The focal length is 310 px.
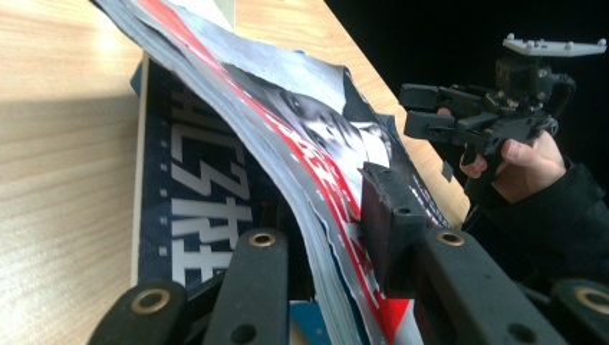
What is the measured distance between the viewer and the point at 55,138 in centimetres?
17.3

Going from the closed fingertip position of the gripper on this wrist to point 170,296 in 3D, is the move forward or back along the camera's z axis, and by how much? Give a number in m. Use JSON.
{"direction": "back", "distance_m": 0.056}

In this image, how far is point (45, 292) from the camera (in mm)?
139

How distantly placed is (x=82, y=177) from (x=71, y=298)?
0.212ft

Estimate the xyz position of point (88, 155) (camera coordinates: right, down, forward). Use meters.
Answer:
(-0.126, -0.010, 0.180)

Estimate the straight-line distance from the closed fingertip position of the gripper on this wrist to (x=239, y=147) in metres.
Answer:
0.084

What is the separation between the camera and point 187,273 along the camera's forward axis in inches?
4.99

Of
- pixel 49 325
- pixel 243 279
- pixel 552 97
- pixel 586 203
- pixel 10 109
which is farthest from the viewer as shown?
pixel 586 203

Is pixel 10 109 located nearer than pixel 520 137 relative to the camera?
Yes

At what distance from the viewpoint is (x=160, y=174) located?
0.141 m

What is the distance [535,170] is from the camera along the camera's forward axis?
0.286 metres

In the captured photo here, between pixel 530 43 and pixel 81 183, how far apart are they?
1.125ft

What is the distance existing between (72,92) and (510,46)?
0.344m

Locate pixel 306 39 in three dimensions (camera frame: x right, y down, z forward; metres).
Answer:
(0.002, -0.187, 0.438)

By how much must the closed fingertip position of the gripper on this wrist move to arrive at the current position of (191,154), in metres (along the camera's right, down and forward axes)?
(-0.067, -0.017, 0.044)

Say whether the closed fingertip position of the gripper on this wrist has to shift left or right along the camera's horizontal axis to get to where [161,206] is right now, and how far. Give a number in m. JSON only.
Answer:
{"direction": "left", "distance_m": 0.072}

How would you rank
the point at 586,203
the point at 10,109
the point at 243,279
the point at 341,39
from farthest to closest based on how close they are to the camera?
the point at 341,39 > the point at 586,203 > the point at 10,109 > the point at 243,279

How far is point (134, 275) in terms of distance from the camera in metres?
0.116

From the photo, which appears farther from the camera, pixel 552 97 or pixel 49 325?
pixel 552 97

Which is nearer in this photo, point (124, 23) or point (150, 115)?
point (124, 23)

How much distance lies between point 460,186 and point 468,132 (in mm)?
307

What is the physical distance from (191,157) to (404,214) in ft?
0.379

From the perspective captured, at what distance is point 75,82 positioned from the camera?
0.196 meters

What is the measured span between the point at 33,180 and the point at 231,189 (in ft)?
0.330

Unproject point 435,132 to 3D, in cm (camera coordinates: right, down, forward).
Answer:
(11.5, -3.5, 27.4)

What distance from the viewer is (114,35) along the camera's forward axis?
0.763 feet

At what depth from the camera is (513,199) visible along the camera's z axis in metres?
0.330
